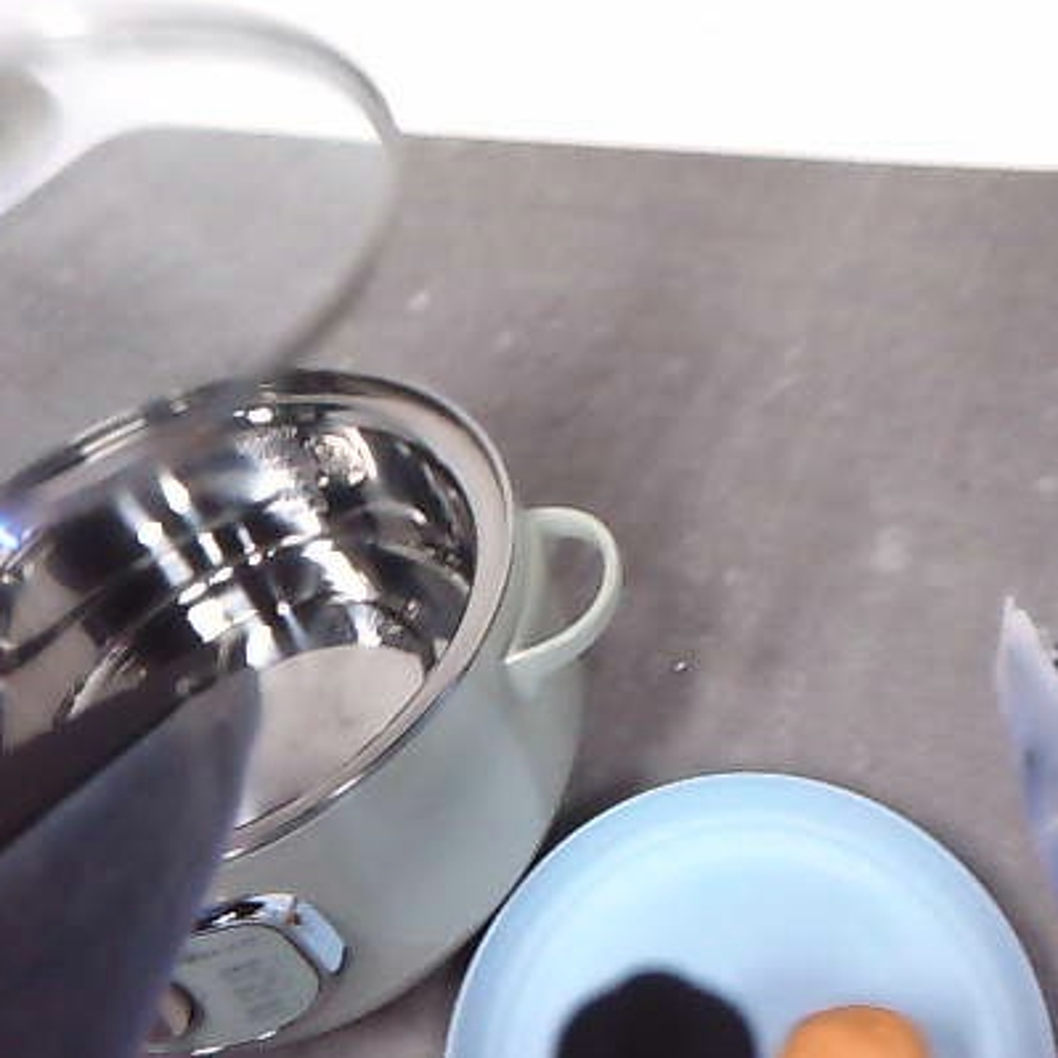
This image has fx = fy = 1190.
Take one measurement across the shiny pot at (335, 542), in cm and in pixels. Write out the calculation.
Real size ~ 24.8 cm
Edges: (35, 470), (499, 898)
Size in pixels = sqrt((499 - 35)**2 + (898 - 470)**2) = 631 px
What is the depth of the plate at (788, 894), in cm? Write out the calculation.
Real size ~ 18.1 cm
Edges: (494, 924), (1008, 924)
Size in pixels = 1008 - 494 = 514 px
Distance from the camera = focal length * real size / size in pixels = 1190 * 18.1 / 514 = 41.9 cm
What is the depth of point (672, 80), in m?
0.834
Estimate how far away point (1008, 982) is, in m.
0.402
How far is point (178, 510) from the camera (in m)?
0.516
